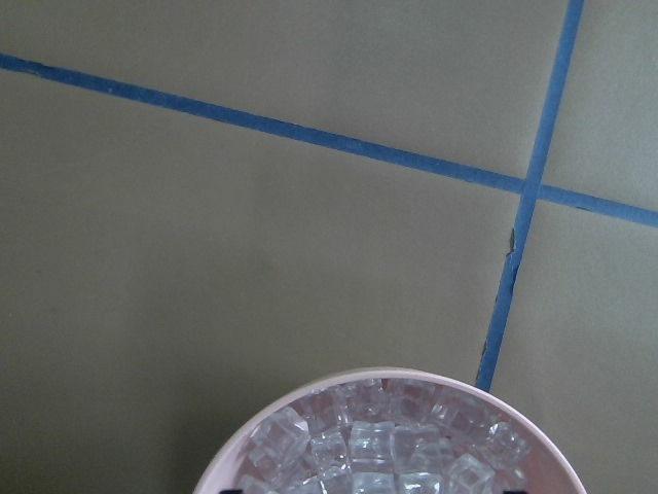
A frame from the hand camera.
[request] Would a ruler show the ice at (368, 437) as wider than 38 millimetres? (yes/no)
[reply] No
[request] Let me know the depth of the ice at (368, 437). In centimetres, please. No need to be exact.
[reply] 26 centimetres from the camera.
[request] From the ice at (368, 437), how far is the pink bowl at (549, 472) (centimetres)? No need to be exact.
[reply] They're about 9 centimetres apart.
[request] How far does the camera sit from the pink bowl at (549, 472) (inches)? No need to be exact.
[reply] 9 inches.
